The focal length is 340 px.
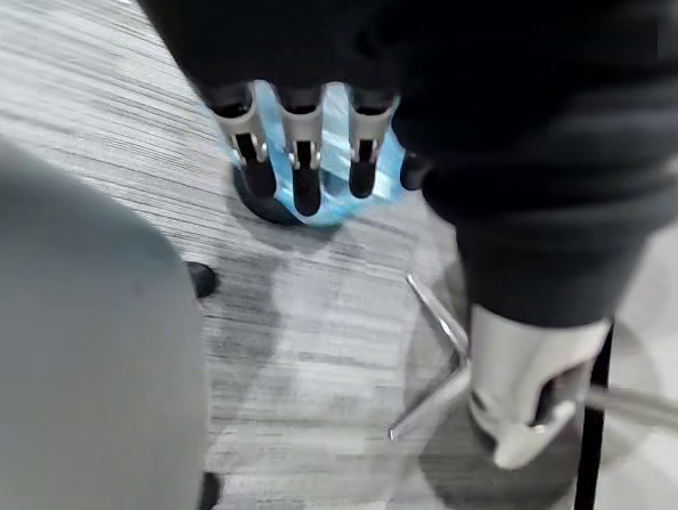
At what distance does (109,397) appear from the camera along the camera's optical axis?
5.16 inches

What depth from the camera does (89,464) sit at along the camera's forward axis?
11.9cm

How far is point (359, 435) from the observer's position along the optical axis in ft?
2.13

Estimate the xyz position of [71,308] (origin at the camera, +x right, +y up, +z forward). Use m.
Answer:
(-0.098, -0.020, 0.126)

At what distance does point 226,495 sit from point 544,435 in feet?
1.99

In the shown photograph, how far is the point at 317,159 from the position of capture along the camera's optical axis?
15.3cm

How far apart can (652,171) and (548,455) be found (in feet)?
3.57

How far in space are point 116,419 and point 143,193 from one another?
0.47 meters

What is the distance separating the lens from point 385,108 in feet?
0.36

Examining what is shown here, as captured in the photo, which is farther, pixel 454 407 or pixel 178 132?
pixel 454 407

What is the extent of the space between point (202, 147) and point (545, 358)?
1.965 ft

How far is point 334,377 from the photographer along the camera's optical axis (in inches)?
25.13

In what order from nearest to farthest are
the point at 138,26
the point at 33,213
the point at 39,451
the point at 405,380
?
the point at 39,451, the point at 33,213, the point at 138,26, the point at 405,380

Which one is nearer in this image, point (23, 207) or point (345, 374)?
point (23, 207)

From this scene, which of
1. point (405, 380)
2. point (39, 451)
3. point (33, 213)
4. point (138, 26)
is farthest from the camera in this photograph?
point (405, 380)

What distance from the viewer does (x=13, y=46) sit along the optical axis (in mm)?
478

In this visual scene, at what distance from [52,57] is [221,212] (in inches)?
11.94

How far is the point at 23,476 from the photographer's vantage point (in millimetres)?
99

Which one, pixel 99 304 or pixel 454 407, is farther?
pixel 454 407

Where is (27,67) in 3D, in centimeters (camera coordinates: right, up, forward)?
(-42.6, 25.5, 48.4)

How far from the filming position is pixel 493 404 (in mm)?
97

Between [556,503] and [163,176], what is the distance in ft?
3.82

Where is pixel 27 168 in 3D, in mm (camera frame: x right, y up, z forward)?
(-148, 41, 167)
